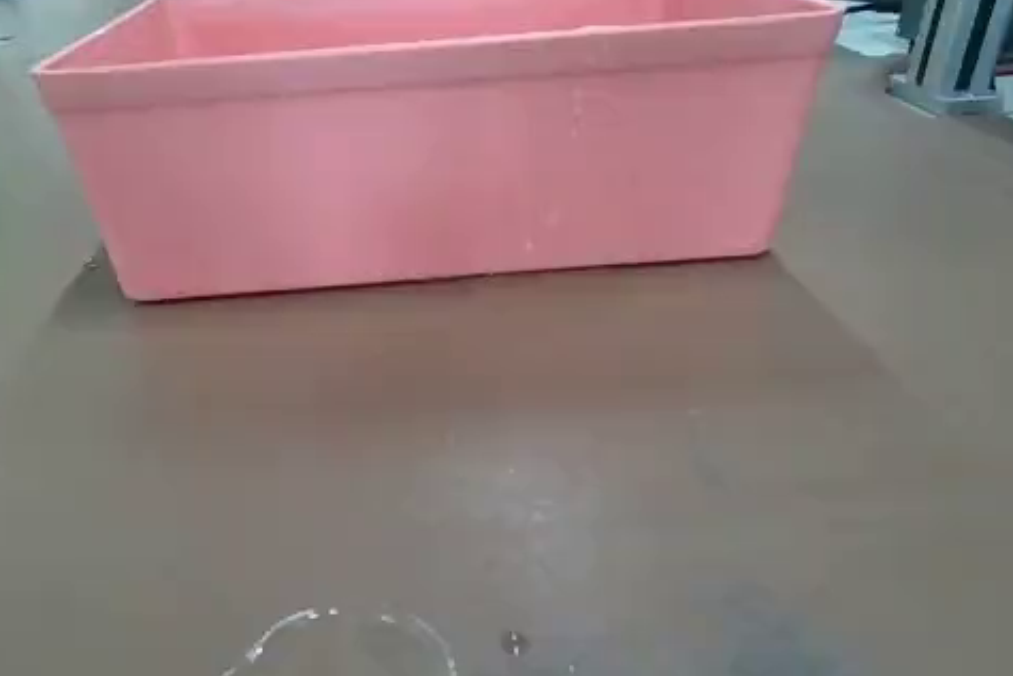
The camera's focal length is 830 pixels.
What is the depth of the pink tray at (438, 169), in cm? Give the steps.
Physical size ≈ 30.2 cm
Opposite edges: (68, 153), (813, 96)
Size in the image = √((813 - 68)² + (153 - 96)²) = 747 px
Depth = focal length · physical size / size in the image = 830 · 30.2 / 747 = 33.6 cm
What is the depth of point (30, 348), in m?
0.353
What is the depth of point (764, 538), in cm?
22.9
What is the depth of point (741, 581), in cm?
21.6
